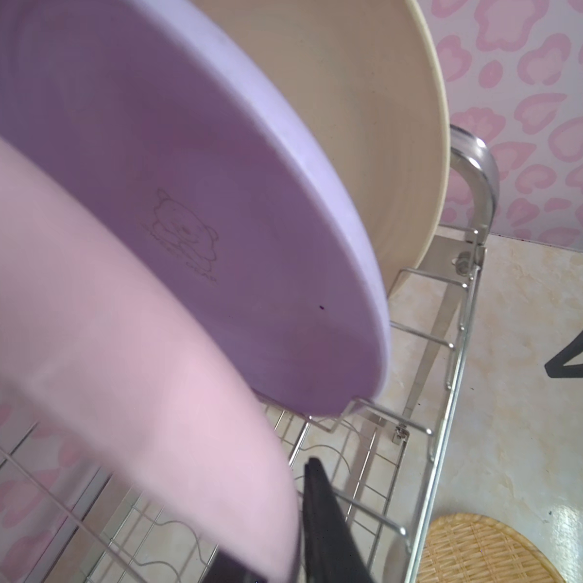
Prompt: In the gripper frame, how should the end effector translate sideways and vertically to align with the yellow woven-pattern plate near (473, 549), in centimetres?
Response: right by 21.3 cm; down by 32.3 cm

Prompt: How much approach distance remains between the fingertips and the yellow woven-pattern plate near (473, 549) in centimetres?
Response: approx. 14.3 cm

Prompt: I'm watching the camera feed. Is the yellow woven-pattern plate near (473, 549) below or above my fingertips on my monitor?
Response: below

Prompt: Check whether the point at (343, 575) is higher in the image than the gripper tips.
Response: no

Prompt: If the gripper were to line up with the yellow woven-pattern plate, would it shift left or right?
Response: right

